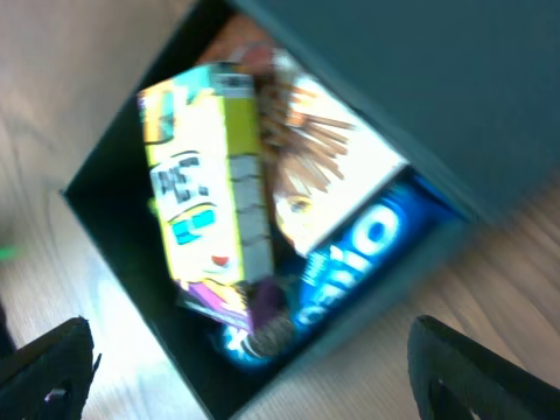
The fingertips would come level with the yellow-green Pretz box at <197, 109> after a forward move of 13.8 cm.
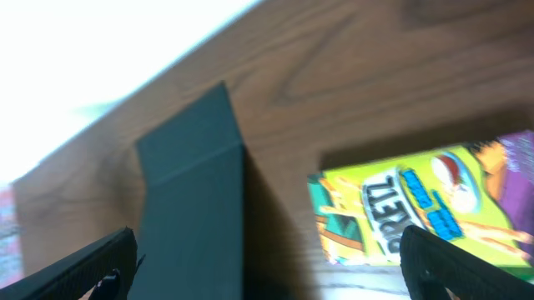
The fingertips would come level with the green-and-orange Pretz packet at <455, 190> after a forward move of 7.7 cm.
